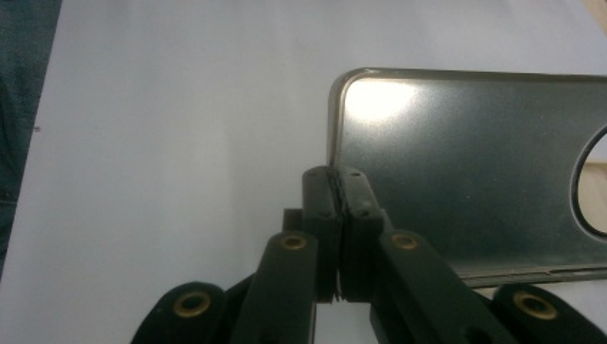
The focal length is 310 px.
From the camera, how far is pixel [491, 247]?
Somewhere near 16.5 cm.
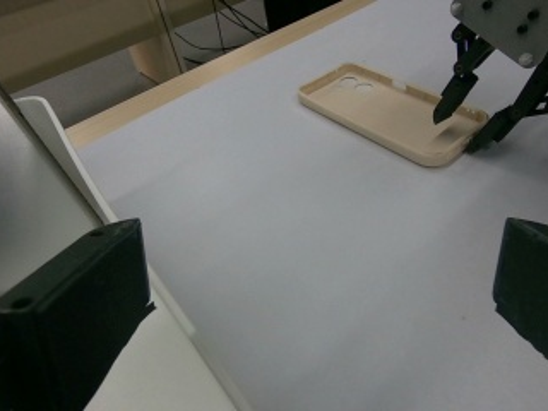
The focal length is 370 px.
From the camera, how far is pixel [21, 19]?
Somewhere near 130.6 cm.
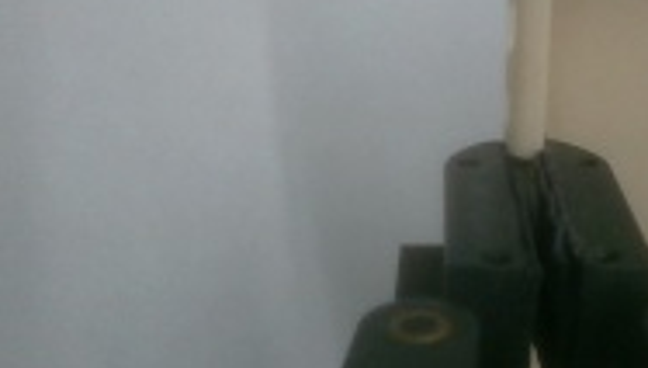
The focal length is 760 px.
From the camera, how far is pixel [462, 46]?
Somewhere near 17.1 cm.
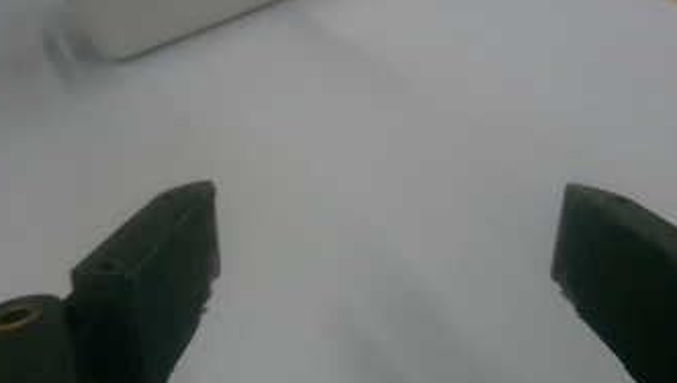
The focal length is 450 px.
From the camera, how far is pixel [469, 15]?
Somewhere near 33.5 cm.
